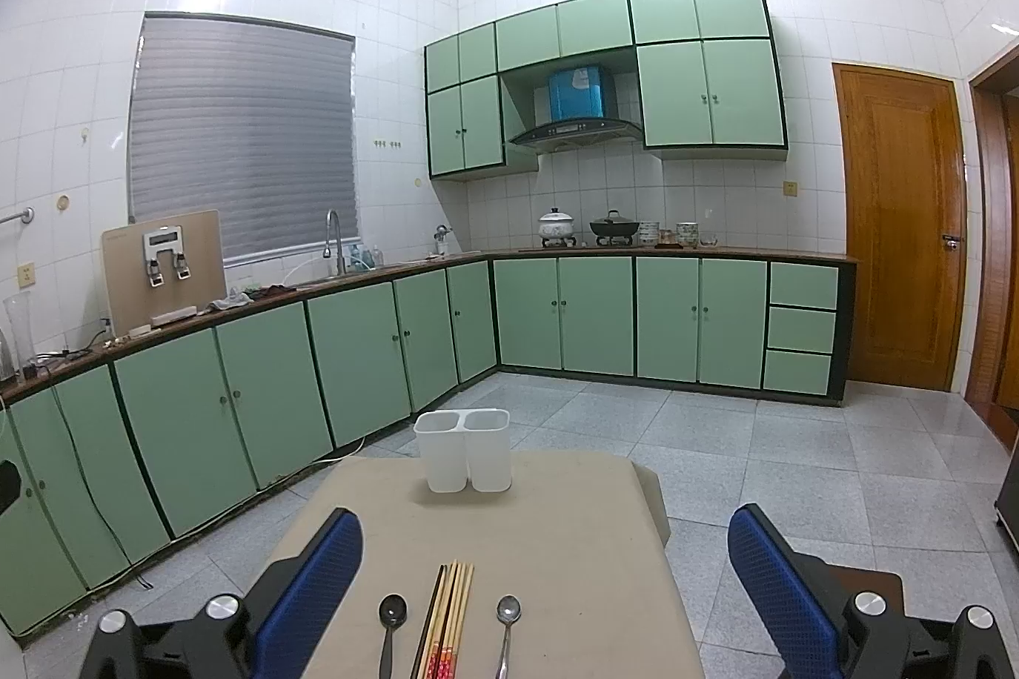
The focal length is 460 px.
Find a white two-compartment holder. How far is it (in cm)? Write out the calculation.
Location: (460, 444)
Opposite edges: (419, 452), (509, 449)
Apparent size = √((509 − 419)² + (452 − 449)²) = 90 px
Actual size ≈ 14.7 cm
Depth = focal length × actual size ÷ apparent size = 460 × 14.7 ÷ 90 = 75.1 cm
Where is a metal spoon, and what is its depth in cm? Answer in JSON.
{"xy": [509, 608], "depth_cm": 49.4}
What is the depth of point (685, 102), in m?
2.046
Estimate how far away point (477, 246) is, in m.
3.455
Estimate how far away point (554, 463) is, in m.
0.827
